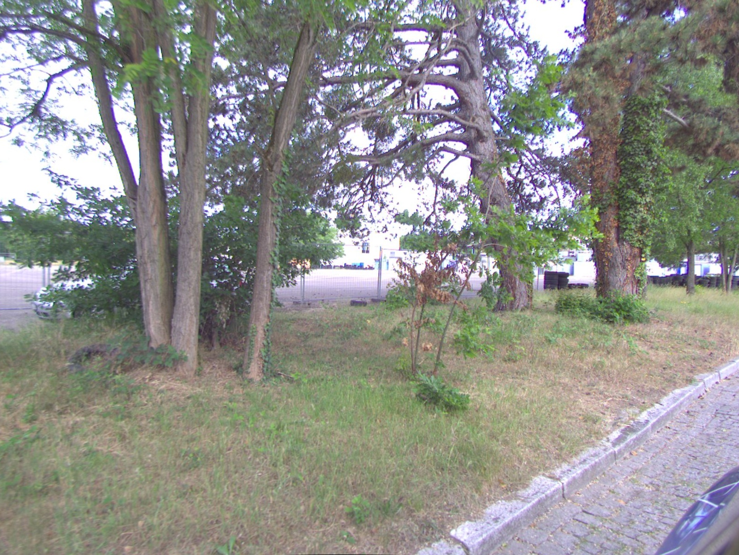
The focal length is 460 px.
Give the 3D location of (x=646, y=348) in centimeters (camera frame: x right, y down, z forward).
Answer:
(389, 96, 668)

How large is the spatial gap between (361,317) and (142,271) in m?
5.74

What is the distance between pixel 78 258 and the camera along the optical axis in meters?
5.64

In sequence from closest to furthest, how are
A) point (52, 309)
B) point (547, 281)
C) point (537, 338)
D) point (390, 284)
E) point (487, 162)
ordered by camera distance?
point (487, 162) < point (52, 309) < point (537, 338) < point (547, 281) < point (390, 284)

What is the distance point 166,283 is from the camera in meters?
4.82

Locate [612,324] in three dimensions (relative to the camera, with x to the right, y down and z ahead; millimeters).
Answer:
(4773, 885, 9338)

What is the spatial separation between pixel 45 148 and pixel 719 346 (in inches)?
476

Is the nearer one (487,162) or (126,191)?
(487,162)

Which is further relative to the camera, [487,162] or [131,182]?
[131,182]

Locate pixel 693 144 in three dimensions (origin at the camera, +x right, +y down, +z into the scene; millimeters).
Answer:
(8298, -3274, 12217)

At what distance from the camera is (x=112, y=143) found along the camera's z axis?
4.96 m

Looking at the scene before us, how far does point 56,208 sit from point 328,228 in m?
3.57

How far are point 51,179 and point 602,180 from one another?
10624 millimetres

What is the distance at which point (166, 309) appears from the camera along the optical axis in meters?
4.79

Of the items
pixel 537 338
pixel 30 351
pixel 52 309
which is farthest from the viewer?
pixel 537 338

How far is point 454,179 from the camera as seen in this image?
18846 mm

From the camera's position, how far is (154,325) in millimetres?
4728

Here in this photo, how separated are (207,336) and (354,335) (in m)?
2.68

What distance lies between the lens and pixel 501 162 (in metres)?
4.53

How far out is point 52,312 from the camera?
6240mm

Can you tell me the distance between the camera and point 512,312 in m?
10.6

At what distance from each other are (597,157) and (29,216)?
10.9 m

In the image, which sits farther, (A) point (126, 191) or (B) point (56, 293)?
(B) point (56, 293)
